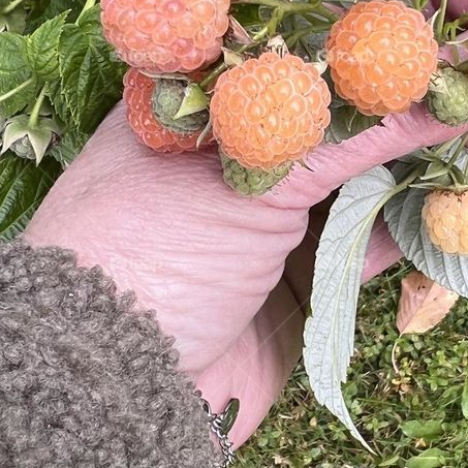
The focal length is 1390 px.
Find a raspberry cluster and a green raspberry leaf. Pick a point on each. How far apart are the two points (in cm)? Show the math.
Raspberry cluster: pixel (331, 38), depth ≈ 24.4 cm
Green raspberry leaf: pixel (342, 287), depth ≈ 30.4 cm
Offset in the image plane ≈ 4.8 cm
Depth offset = 30.4 − 24.4 = 6.0 cm
Total distance = √(offset in the image plane² + depth offset²) = √(4.8² + 6.0²) = 7.7 cm
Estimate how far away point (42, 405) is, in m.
0.256
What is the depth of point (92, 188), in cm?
29.9
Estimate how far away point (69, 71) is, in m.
0.294
